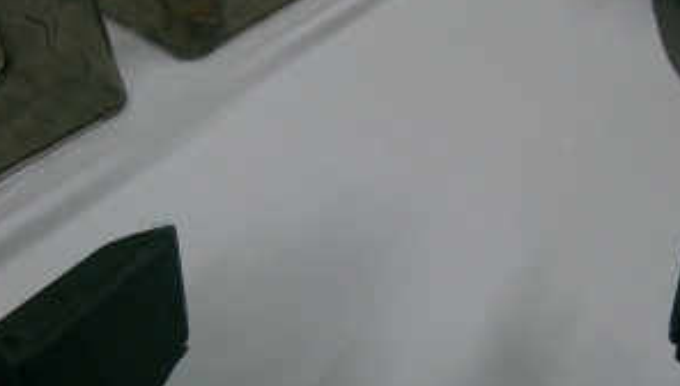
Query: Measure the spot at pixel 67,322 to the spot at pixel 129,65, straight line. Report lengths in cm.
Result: 18.6 cm
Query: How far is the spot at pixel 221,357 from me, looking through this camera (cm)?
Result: 14.2 cm
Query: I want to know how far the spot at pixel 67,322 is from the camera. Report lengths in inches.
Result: 2.4 in
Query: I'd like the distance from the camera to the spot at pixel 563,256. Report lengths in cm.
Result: 16.8 cm
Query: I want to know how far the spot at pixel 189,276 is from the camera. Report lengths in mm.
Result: 158 mm
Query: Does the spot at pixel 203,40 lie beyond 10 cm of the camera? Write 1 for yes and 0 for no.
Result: 1
